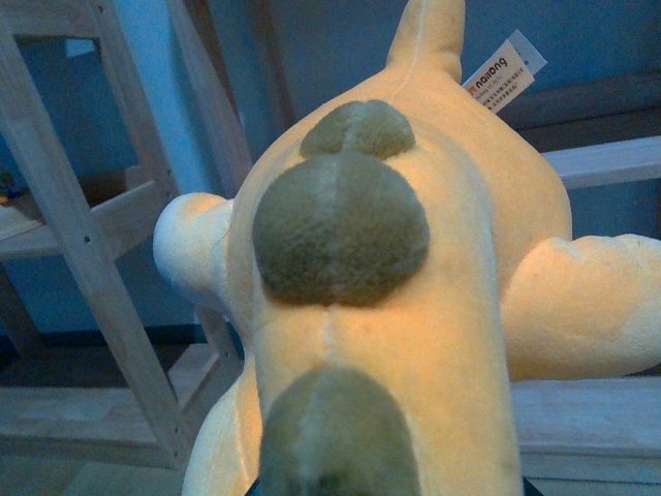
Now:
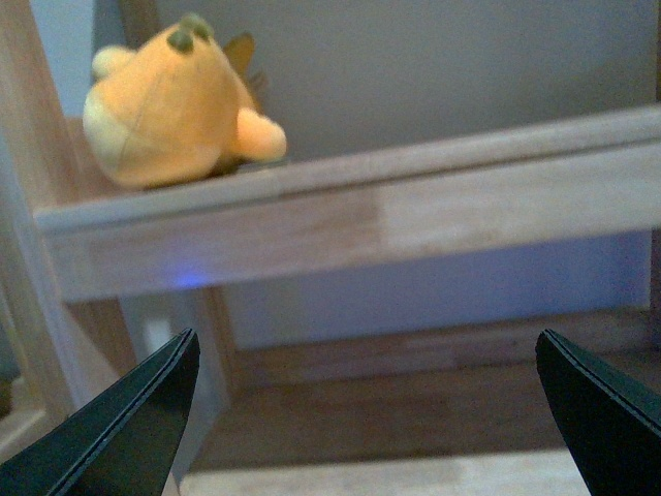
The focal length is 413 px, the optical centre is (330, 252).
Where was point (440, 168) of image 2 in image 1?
out of view
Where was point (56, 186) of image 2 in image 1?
out of view
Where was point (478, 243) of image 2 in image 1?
out of view
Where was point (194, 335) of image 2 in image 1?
on the gripper
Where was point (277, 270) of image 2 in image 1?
out of view
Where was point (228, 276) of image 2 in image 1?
out of view
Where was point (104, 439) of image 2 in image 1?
on the gripper
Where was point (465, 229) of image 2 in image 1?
out of view
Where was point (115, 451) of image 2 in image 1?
on the gripper
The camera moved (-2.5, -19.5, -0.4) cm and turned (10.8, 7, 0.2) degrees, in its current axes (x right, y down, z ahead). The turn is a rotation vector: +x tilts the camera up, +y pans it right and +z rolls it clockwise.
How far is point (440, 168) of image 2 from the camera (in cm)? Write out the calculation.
In image 1: out of view, so can't triangulate
Depth by eye ≈ 25.6 cm
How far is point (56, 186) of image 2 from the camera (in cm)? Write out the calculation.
In image 1: out of view, so can't triangulate
Depth by eye ≈ 31.1 cm
